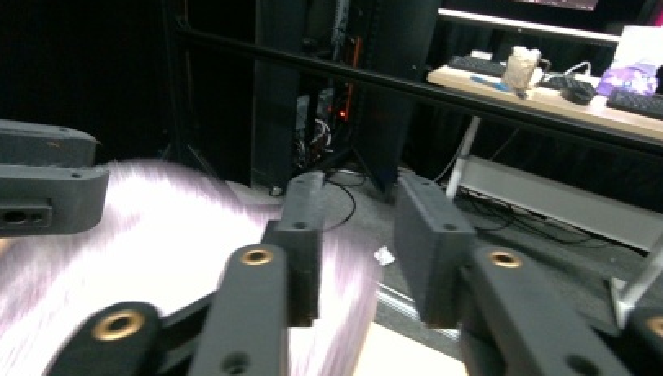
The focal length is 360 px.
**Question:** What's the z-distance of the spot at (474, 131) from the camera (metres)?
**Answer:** 1.37 m.

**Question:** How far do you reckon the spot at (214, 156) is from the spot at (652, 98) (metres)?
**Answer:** 1.51 m.

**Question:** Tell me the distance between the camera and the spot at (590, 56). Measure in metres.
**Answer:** 1.34 m.

